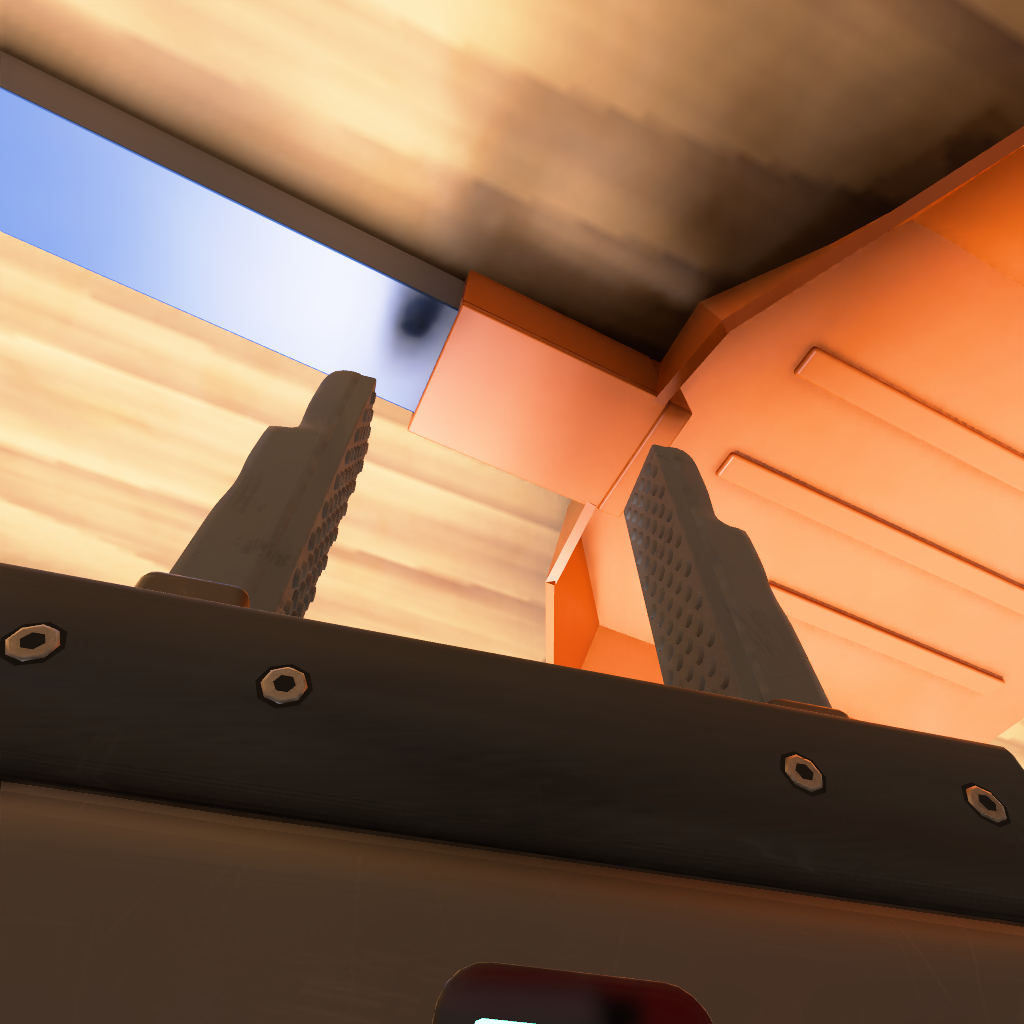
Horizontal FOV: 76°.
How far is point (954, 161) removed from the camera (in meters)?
0.17

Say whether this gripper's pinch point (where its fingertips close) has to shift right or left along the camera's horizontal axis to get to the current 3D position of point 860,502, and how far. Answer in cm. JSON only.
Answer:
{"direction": "right", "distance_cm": 12.2}

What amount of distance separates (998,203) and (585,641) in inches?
6.98

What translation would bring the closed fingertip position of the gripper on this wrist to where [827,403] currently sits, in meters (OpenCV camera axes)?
(0.100, -0.019, 0.055)

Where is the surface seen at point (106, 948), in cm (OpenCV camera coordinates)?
(-2.4, 2.6, 3.9)

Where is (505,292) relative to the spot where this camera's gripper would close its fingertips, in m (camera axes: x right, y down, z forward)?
(-0.001, -0.047, 0.033)

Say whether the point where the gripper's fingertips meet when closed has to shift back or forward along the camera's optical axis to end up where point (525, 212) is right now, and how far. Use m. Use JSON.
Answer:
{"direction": "forward", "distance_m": 0.026}

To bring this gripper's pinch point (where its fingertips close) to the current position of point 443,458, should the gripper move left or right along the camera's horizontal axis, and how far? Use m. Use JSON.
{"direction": "left", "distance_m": 0.022}

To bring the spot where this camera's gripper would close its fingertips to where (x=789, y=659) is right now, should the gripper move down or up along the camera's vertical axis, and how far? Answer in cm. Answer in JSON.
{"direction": "down", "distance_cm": 3.7}

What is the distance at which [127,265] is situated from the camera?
161mm

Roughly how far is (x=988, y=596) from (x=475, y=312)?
22.3 centimetres

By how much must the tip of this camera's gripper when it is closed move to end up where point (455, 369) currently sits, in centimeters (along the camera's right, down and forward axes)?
(-1.4, -2.2, 1.8)

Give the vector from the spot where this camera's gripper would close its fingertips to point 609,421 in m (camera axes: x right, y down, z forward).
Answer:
(0.027, -0.010, 0.027)

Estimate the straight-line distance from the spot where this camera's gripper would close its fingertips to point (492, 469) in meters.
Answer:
0.07

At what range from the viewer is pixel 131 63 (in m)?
0.16

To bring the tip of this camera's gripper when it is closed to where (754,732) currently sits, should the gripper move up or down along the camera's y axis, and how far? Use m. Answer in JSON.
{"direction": "down", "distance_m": 0.037}

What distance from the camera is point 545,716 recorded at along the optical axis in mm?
63

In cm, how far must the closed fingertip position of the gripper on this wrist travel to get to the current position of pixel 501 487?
7.7

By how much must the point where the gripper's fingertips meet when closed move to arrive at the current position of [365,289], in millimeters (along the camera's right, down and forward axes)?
(-35, -40, 11)

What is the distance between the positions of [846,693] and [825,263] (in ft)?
0.68
